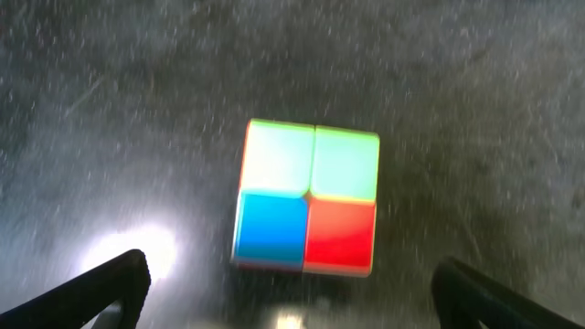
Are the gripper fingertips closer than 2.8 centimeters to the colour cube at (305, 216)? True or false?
True.
